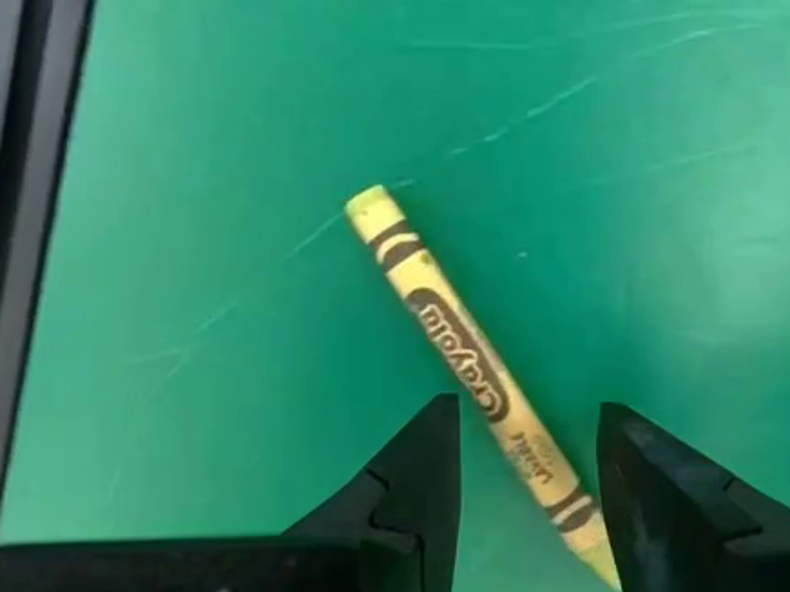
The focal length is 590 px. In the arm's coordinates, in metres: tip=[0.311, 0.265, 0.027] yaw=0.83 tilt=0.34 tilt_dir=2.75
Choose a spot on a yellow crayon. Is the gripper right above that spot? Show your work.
Yellow crayon: at (466, 364)
Going straight down, the gripper lands at: (534, 425)
Offset right in the picture ~ -0.014 m
Offset up in the picture ~ 0.012 m
Picture right, in the arm's axes = (cos(yaw), sin(yaw)) = (cos(0.83), sin(0.83)) = (0.675, 0.738)
Picture up, in the arm's axes = (-sin(yaw), cos(yaw)) = (-0.738, 0.675)
Move = offset right * picture right + offset up * picture up = -0.014 * (0.675, 0.738) + 0.012 * (-0.738, 0.675) = (-0.018, -0.002) m
Target = tip + move = (0.311, 0.265) + (-0.018, -0.002) = (0.293, 0.263) m
Distance to move = sqrt((-0.018)**2 + (-0.002)**2) = 0.018 m
Lined up (within 0.02 m)? 0.018 < 0.02, so yes
